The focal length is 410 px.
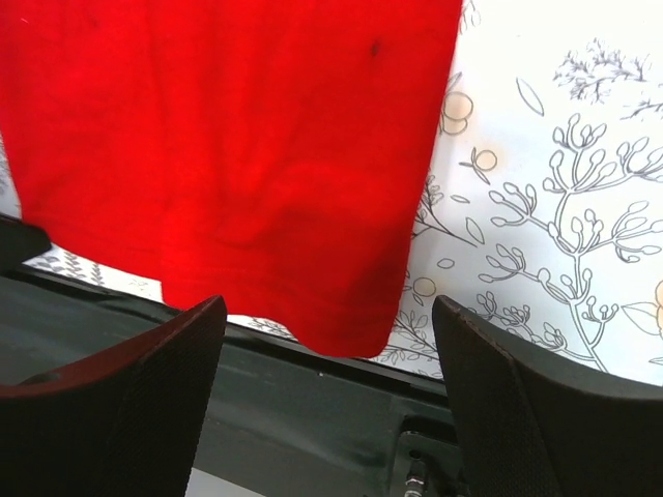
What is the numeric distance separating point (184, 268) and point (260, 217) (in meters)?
0.047

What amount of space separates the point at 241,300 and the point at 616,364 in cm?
15.4

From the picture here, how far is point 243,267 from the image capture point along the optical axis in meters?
0.181

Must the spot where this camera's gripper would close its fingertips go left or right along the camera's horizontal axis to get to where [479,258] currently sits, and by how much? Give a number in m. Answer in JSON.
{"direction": "right", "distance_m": 0.056}

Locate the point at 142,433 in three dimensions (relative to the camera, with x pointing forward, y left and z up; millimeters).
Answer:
(85, 40, -38)

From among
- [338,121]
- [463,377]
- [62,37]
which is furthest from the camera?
[62,37]

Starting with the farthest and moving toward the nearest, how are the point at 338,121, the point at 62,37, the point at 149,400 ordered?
the point at 62,37
the point at 338,121
the point at 149,400

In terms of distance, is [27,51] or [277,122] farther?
[27,51]

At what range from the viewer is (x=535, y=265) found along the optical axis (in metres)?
0.145

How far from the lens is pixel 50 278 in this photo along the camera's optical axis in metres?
0.252

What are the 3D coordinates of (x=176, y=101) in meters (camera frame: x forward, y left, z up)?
(0.162, 0.062, 0.061)

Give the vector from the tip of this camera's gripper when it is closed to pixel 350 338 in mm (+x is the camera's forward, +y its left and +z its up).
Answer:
(26, -9, -17)

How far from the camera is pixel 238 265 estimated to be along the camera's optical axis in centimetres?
18.1

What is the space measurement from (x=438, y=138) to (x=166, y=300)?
0.143 meters

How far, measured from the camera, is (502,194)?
0.139 meters

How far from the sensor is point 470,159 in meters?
0.138

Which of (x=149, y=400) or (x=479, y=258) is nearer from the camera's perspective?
(x=149, y=400)

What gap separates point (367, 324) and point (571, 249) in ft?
0.268

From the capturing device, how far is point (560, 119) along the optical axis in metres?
0.124

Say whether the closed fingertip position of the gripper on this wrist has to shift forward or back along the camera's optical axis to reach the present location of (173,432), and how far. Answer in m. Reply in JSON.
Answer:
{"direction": "back", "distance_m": 0.049}

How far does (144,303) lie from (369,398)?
0.450 ft

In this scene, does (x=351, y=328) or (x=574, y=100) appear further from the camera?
(x=351, y=328)

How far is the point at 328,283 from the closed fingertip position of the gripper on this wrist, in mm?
21

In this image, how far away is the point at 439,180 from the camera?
0.145 metres

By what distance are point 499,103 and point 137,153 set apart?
149 mm

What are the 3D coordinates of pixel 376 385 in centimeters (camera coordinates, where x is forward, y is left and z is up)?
(19.8, -2.2, -6.5)

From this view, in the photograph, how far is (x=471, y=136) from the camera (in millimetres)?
135
